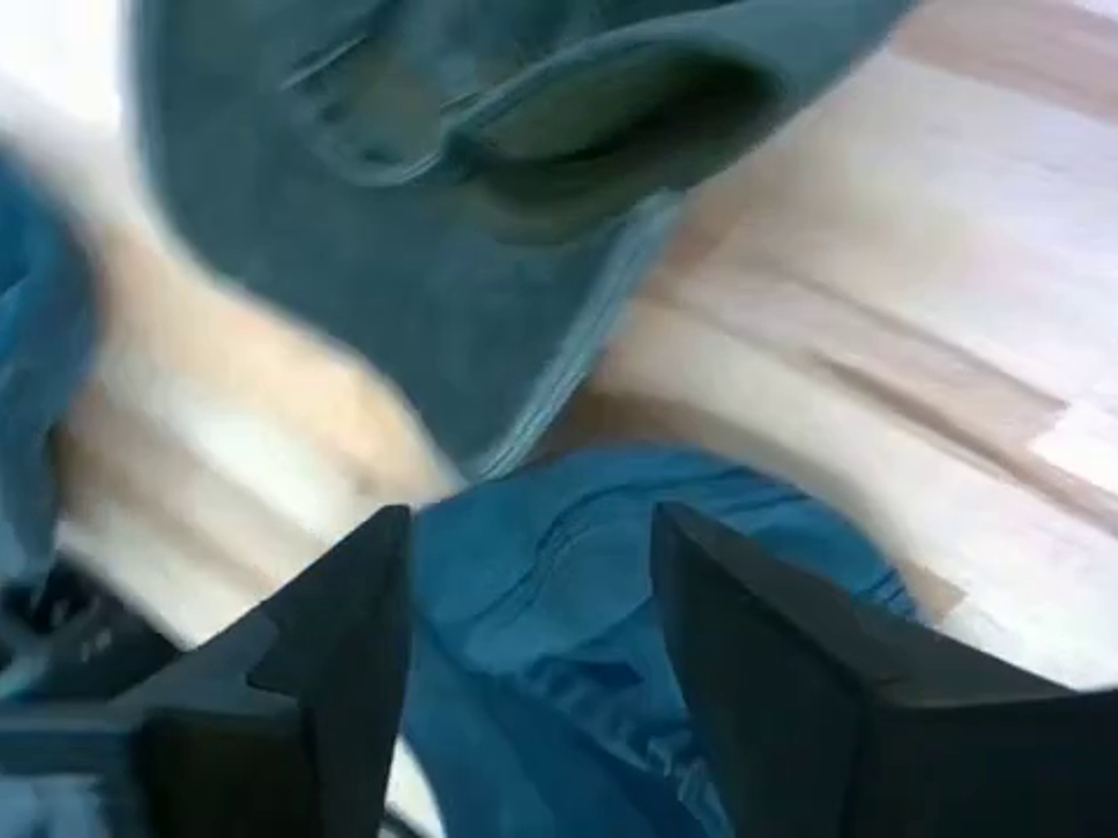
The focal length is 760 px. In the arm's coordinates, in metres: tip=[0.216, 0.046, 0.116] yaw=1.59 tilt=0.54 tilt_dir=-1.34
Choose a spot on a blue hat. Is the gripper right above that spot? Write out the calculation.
Blue hat: pixel (630, 580)
Spot straight below the gripper: (751, 296)
Gap right in the picture ~ -0.015 m
Gap up in the picture ~ -0.084 m
Picture right, in the arm's axes = (cos(yaw), sin(yaw)) = (cos(1.59), sin(1.59)) = (-0.019, 1.000)
Picture up, in the arm's axes = (-sin(yaw), cos(yaw)) = (-1.000, -0.019)
Move = gap right * picture right + gap up * picture up = -0.015 * (-0.019, 1.000) + (-0.084) * (-1.000, -0.019) = (0.084, -0.013) m
New position = tip + move = (0.216, 0.046) + (0.084, -0.013) = (0.300, 0.033) m
Distance to move = sqrt(0.084**2 + (-0.013)**2) = 0.085 m
Lined up (within 0.02 m)? 0.085 >= 0.02, so no
